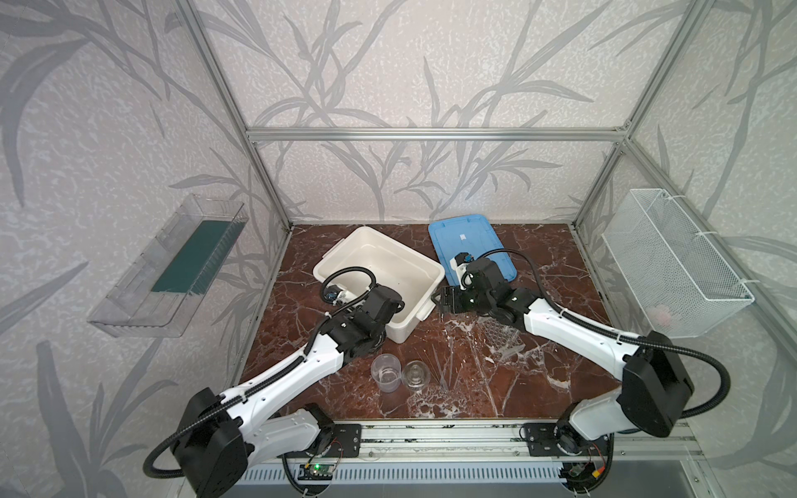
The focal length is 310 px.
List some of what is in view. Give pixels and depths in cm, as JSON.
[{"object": "white wire mesh basket", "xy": [681, 281], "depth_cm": 64.4}]
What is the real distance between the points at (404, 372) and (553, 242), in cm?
75.9
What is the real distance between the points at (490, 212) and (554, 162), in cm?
29.9
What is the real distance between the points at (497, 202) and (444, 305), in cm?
62.0
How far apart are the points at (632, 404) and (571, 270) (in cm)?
69.9
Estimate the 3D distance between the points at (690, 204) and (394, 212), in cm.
91.7
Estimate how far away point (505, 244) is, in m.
1.163
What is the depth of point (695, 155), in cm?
76.1
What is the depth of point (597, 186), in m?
1.114
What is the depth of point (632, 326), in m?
0.981
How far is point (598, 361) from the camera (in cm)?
49.4
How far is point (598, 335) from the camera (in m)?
0.489
